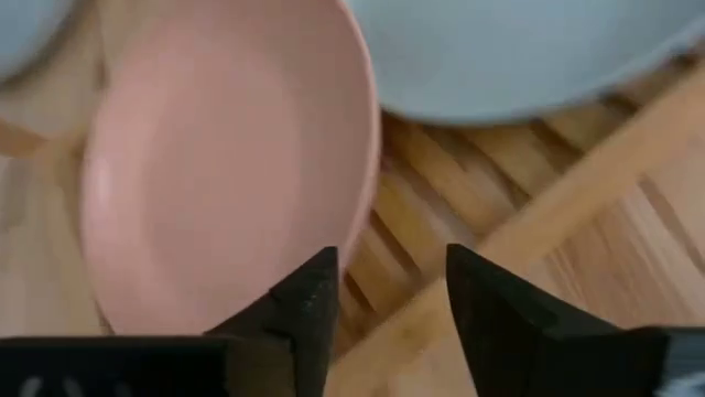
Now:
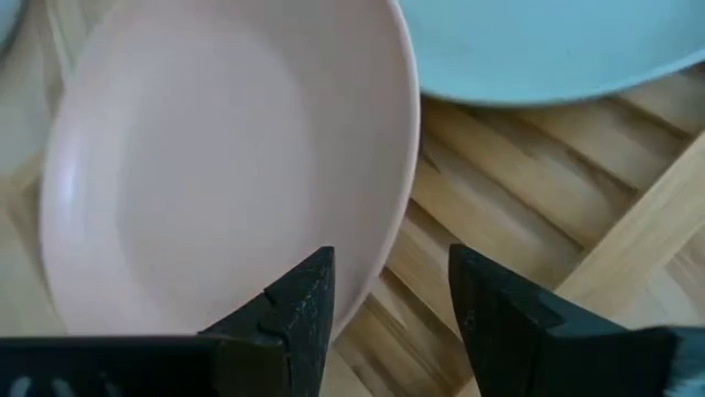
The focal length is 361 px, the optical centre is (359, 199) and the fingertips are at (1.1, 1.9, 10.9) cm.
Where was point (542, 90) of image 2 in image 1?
[481, 108]
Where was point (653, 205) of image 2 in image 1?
[541, 209]
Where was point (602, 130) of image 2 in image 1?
[522, 148]
